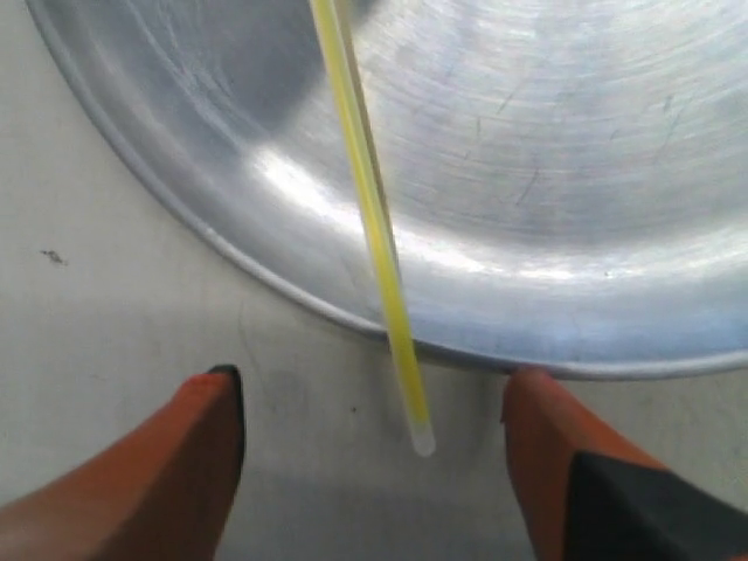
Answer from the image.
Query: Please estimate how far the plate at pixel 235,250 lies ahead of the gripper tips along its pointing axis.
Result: About 2.7 cm, forward only.
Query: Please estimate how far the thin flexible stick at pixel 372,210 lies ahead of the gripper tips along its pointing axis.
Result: About 3.0 cm, forward only.
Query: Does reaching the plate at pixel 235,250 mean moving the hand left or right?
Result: Left, that's it.
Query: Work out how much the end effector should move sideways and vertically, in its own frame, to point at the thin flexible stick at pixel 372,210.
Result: Move the gripper 0.2 cm left and 3.4 cm up.
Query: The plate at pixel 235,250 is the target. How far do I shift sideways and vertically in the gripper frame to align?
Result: The in-plane displacement from the gripper axis to the plate at pixel 235,250 amounts to 3.4 cm left and 2.5 cm up.
